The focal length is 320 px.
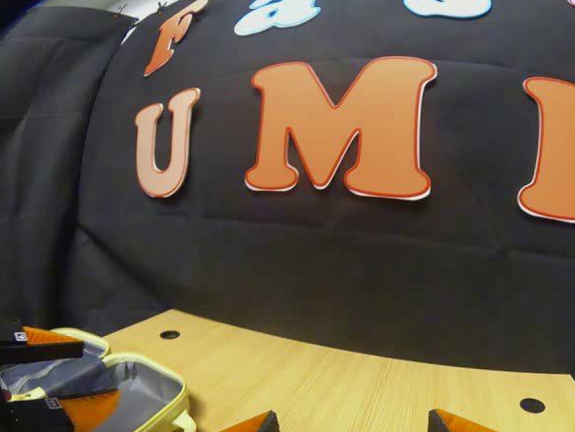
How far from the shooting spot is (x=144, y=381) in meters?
0.483

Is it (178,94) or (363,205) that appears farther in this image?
(178,94)

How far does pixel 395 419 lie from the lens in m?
0.379

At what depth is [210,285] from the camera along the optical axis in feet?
2.557

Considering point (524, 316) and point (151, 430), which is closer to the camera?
point (151, 430)

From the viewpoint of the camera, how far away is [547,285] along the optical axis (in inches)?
16.03

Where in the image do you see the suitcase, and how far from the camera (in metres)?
[142,396], 0.455 metres

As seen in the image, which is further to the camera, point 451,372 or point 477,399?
point 451,372

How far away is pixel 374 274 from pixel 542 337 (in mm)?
379

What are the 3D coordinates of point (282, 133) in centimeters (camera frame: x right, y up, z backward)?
(-1.6, 18.6, -61.0)

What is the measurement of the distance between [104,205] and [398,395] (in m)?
1.061

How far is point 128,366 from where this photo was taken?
0.496 m

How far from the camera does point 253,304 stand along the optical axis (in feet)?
2.381

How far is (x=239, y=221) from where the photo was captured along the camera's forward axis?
0.695 metres

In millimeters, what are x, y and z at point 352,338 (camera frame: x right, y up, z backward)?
(135, -297, -618)

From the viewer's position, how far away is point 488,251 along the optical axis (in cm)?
45.8

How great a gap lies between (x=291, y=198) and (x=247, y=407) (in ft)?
1.463

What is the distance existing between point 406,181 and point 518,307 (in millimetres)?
339
